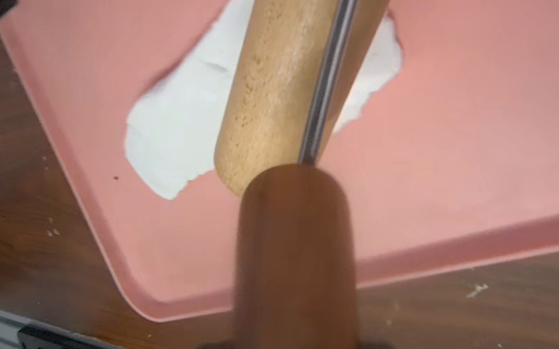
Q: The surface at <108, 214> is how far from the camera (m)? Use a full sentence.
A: Looking through the camera, the surface at <108, 214> is about 0.380 meters away.
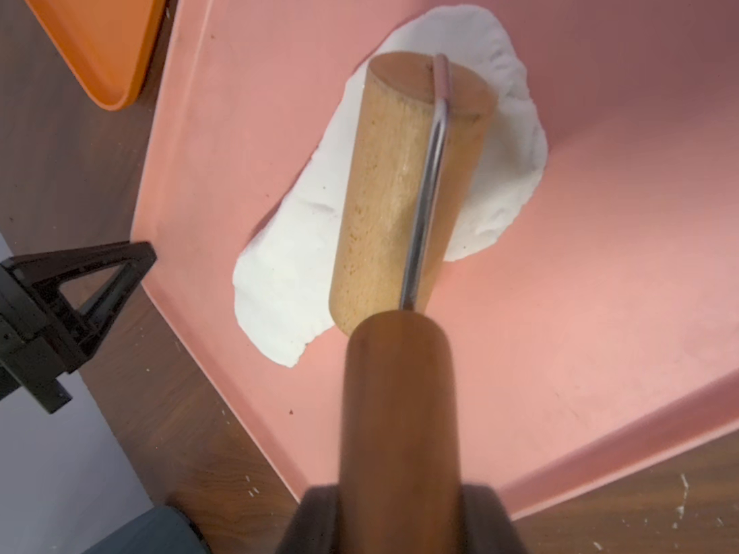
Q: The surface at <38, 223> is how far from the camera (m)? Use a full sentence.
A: Looking through the camera, the surface at <38, 223> is about 0.472 meters away.
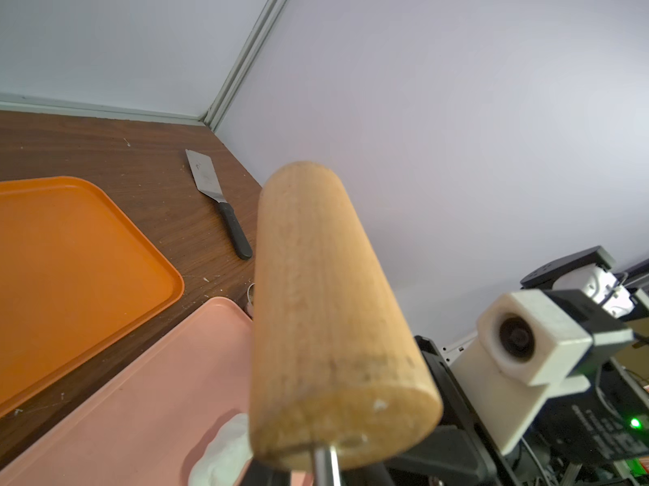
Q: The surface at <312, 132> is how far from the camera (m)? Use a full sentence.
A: Looking through the camera, the surface at <312, 132> is about 0.724 meters away.
